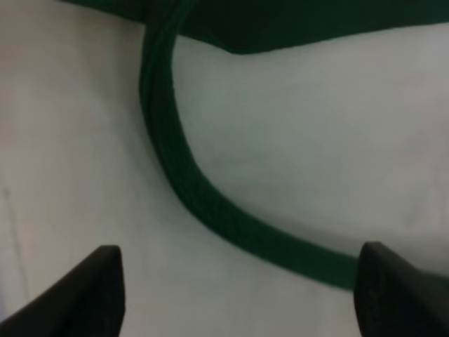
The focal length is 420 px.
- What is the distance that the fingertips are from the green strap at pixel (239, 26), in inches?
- 4.4 inches.
